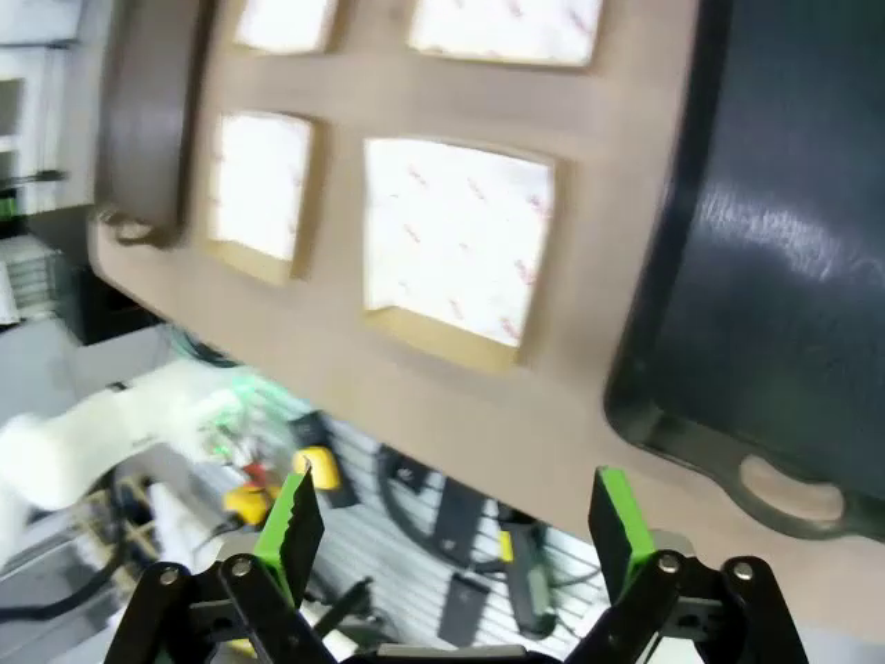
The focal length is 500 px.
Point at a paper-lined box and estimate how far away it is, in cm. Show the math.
Pixel: (459, 215)
Edge pixels: (435, 352), (463, 147)
Size in pixels = sqrt((463 - 435)^2 + (352 - 147)^2) = 207 px
Physical size ≈ 14.4 cm
Distance = focal length * physical size / size in pixels = 500 * 14.4 / 207 = 34.8 cm
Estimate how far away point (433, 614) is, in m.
0.700
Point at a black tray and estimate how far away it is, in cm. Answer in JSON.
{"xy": [751, 353], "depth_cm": 26.3}
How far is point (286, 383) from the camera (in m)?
0.491
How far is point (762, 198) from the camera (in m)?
0.236
